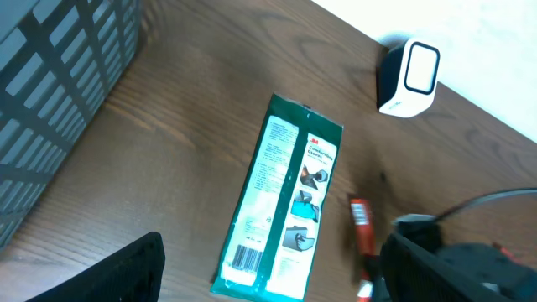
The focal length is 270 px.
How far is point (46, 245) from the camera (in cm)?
30.1
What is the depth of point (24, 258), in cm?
29.2
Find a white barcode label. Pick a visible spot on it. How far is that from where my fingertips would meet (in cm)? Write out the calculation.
Where the fingertips would meet: at (268, 248), depth ≈ 9.5 cm
White barcode label: at (247, 259), depth ≈ 36.6 cm
Forward = object depth - fingertip depth = 36.6 - 9.5 = 27.1 cm
Right of the fingertips ≈ -3.1 cm
Down from the fingertips ≈ 11.2 cm
Straight-line distance = sqrt(forward^2 + right^2 + down^2) = sqrt(27.1^2 + (-3.1)^2 + 11.2^2) = 29.5 cm
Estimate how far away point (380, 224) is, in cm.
47.2
